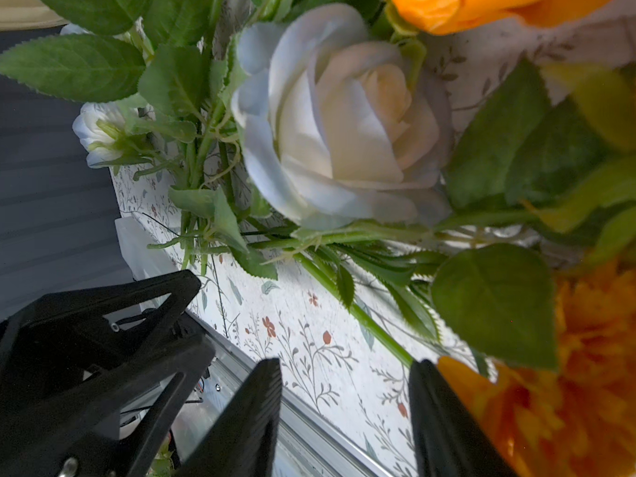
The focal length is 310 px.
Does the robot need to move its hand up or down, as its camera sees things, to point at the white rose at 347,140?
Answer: up
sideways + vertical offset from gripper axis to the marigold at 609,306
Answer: right: 6.8 cm; up: 2.7 cm
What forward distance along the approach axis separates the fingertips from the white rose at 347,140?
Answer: 2.2 cm
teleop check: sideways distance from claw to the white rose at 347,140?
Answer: left: 0.1 cm
